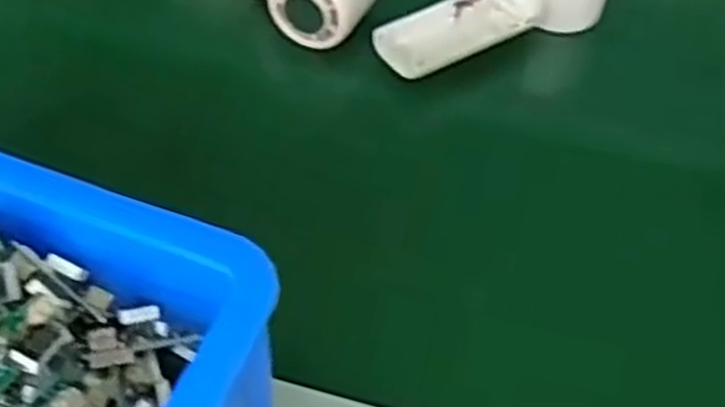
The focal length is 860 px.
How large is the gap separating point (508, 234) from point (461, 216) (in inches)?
1.86

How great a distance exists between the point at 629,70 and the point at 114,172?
1.620 feet

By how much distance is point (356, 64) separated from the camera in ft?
1.76

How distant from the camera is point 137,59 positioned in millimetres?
651

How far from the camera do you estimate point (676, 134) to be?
837 millimetres

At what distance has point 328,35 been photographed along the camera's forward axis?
52.5cm

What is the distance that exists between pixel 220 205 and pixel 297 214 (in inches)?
2.47

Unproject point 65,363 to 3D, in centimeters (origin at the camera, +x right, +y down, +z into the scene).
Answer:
(-9.8, 5.2, 28.2)

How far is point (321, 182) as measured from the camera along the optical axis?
0.62 meters

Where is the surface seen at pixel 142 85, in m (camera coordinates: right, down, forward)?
(-0.171, -0.092, 0.656)

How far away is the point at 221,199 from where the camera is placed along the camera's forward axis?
0.64 meters

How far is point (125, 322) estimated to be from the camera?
28.8cm

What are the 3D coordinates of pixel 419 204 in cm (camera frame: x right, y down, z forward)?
(4.0, 0.0, 62.0)

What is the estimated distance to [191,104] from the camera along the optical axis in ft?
2.08

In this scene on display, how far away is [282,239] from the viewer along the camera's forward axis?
62.8 cm
